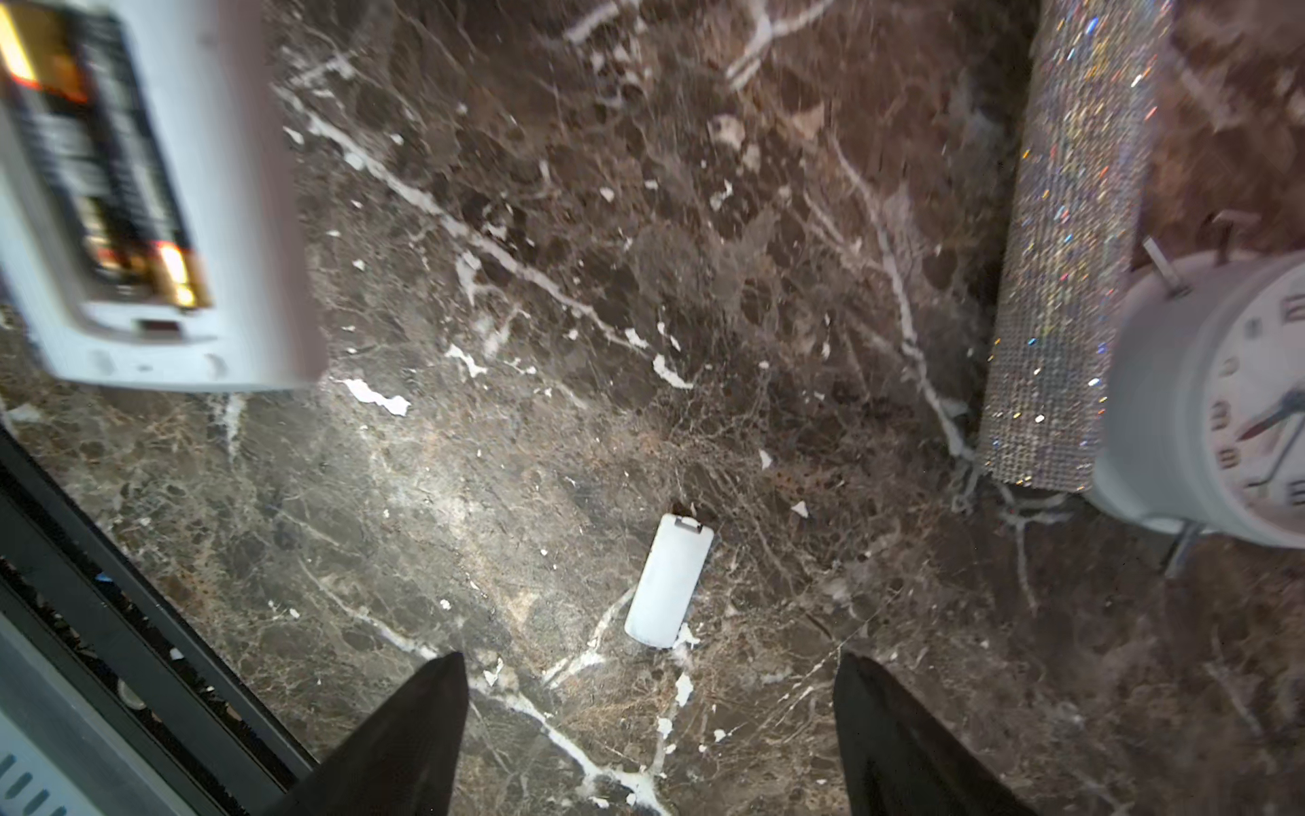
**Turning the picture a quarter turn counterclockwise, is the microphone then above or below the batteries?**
Above.

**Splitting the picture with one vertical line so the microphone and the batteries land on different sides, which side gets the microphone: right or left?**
Right.

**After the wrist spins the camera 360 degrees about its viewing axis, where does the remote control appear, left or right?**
Left.

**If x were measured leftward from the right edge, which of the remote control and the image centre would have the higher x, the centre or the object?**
The object.

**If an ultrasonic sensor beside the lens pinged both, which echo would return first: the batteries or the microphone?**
The batteries.

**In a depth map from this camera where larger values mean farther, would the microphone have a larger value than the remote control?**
Yes.

